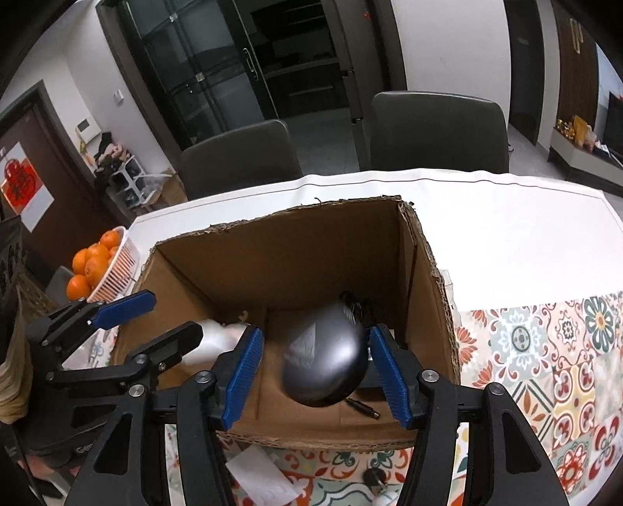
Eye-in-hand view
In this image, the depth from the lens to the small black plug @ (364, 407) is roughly 196 millimeters.
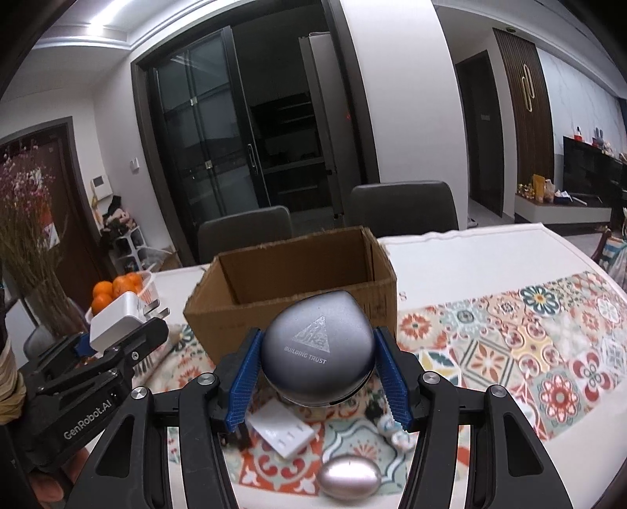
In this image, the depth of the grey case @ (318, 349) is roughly 89 millimeters.
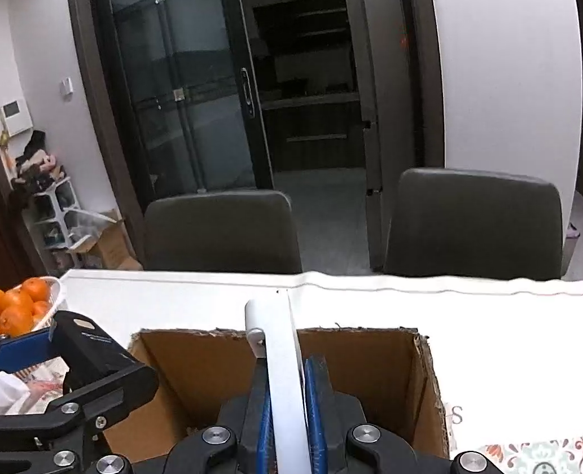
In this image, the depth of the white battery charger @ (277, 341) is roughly 106 millimeters.
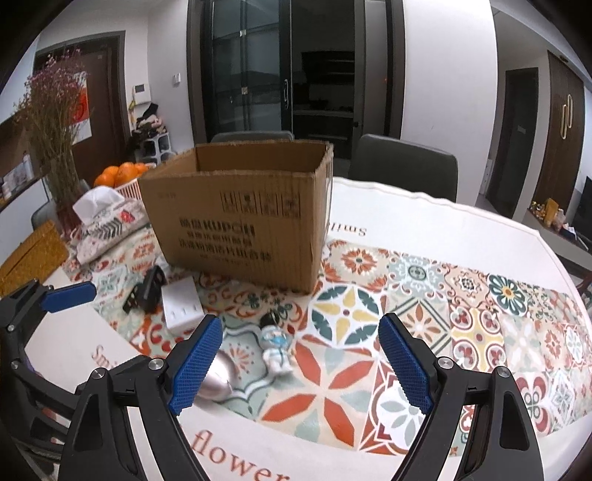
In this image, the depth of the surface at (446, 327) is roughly 226 millimeters.
